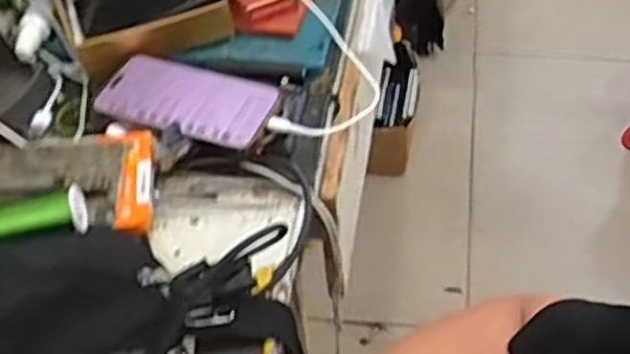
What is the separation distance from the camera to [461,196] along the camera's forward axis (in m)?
1.640

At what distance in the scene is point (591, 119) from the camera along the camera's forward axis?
1.765 m

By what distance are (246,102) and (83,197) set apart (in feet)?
0.546

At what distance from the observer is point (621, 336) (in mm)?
1475

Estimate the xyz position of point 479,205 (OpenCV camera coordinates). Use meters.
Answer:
(0.360, 0.063, 1.638)

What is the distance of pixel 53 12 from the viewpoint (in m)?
0.777

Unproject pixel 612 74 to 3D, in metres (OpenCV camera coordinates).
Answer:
(0.744, -0.257, 1.818)

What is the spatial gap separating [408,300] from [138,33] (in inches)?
35.67

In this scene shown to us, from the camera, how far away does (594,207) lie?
1607 millimetres

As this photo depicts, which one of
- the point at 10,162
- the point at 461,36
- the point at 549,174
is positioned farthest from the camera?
the point at 461,36

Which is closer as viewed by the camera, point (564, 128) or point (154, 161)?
point (154, 161)

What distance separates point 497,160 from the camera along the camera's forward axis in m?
1.704

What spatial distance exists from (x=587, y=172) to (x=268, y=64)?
1.146m

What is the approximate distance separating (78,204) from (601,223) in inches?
48.55

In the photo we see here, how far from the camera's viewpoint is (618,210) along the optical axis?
5.050ft

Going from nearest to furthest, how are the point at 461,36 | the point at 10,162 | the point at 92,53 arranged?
the point at 10,162
the point at 92,53
the point at 461,36

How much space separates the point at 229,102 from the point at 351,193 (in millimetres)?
267

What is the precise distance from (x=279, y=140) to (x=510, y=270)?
0.989m

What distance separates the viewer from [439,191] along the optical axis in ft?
5.383

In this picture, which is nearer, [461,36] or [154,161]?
[154,161]

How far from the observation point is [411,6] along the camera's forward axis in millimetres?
1784

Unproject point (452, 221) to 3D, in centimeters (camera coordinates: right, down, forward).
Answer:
(29.0, 9.5, 158.6)

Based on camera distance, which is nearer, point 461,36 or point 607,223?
point 607,223
